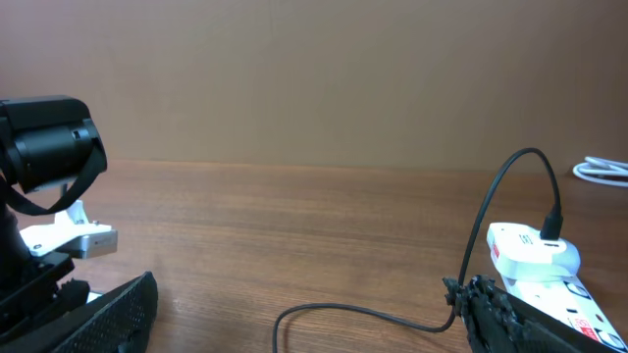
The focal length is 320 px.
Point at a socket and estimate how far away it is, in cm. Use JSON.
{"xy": [535, 257], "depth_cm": 29.5}
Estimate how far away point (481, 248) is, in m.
0.394
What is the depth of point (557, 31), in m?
0.485
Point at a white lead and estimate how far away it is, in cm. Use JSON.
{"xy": [603, 169], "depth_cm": 54.0}
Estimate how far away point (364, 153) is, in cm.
63.2
